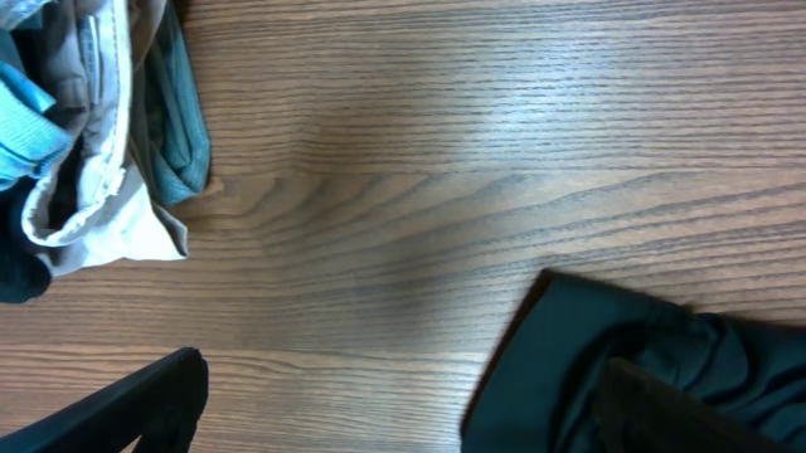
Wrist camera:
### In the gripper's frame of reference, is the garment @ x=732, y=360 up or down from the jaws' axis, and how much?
3.9 inches down.

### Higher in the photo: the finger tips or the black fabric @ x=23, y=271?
The black fabric @ x=23, y=271.

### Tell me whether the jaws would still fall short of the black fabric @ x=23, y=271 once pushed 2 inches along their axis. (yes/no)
Yes.

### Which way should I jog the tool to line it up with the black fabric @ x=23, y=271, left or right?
Left.

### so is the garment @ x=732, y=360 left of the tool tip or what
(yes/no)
No.

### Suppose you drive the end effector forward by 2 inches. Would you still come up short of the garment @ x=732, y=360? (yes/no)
Yes.

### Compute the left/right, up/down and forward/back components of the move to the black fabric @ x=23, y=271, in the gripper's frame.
6.9 inches left, then 1.1 inches down, then 3.5 inches forward.

